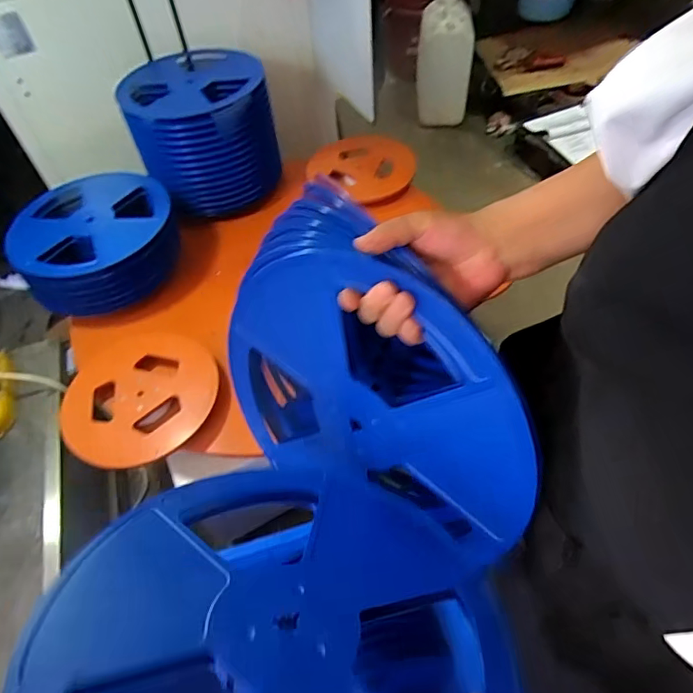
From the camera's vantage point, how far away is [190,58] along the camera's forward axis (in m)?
1.240

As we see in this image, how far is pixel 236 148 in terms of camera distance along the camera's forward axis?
115.5 centimetres

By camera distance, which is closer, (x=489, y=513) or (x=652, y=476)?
(x=652, y=476)

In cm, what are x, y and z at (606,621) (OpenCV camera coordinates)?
(18.3, 19.3, 35.6)

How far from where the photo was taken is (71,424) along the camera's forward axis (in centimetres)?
86.3

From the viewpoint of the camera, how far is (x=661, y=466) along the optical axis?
0.228m

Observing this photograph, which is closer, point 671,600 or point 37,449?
point 671,600

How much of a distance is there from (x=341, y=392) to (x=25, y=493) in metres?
0.737

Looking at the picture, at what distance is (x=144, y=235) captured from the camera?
102.2 cm

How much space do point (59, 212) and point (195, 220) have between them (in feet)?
0.976

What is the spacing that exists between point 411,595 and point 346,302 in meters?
0.227

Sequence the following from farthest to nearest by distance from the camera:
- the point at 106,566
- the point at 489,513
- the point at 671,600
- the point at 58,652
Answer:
the point at 489,513 > the point at 106,566 > the point at 58,652 > the point at 671,600

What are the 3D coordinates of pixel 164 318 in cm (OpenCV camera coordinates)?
(-36.6, -5.7, 101.8)

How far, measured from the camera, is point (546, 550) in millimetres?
388

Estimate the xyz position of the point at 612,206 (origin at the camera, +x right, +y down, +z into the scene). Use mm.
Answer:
(191, -101, 364)

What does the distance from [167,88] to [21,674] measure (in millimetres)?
1197

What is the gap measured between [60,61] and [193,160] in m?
0.448

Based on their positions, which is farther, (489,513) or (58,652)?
(489,513)

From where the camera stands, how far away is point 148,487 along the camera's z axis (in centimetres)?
133.0

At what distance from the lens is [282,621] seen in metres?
0.348

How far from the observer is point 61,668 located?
30.4 cm

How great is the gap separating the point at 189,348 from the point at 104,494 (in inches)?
20.80

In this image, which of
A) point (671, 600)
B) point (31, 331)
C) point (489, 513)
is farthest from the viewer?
point (31, 331)
